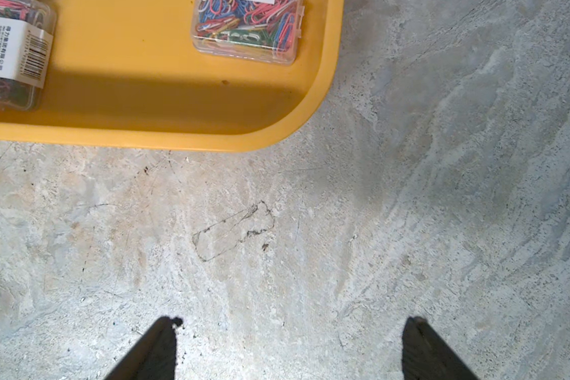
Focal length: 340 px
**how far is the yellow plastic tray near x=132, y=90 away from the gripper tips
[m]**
0.200 metres

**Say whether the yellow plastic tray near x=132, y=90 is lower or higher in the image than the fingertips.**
higher

